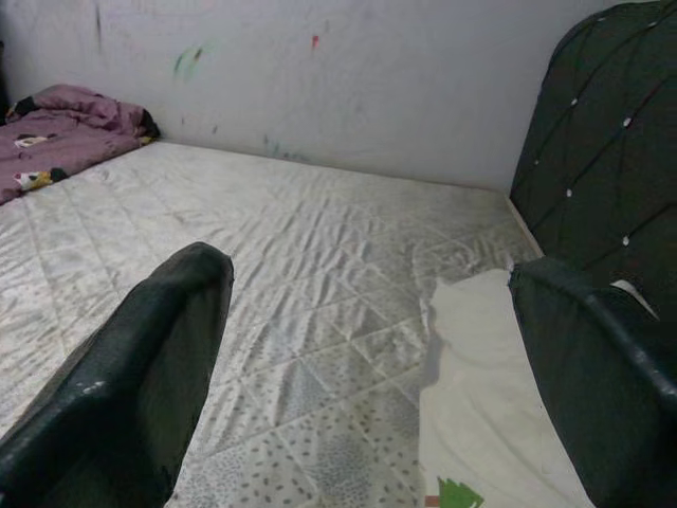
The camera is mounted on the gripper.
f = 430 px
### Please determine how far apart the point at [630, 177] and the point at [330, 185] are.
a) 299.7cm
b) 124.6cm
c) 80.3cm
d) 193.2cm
c)

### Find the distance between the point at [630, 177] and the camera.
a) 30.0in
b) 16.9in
a)

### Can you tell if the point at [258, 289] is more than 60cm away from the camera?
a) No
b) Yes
b)

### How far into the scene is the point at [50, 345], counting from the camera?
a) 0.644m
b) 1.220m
a)

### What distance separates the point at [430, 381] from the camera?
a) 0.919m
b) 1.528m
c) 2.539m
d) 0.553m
d)

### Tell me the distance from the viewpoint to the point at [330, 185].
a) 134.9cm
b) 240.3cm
a)

